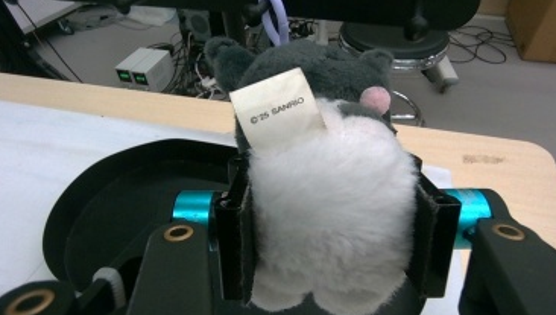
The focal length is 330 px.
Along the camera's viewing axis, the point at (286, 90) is 8.9 centimeters out.
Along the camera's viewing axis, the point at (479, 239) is 6.7 centimeters out.
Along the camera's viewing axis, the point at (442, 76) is 156.1 centimeters out.
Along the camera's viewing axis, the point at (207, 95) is 156.6 centimeters out.
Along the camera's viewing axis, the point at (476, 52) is 179.6 centimeters out.
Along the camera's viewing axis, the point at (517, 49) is 177.7 centimeters out.
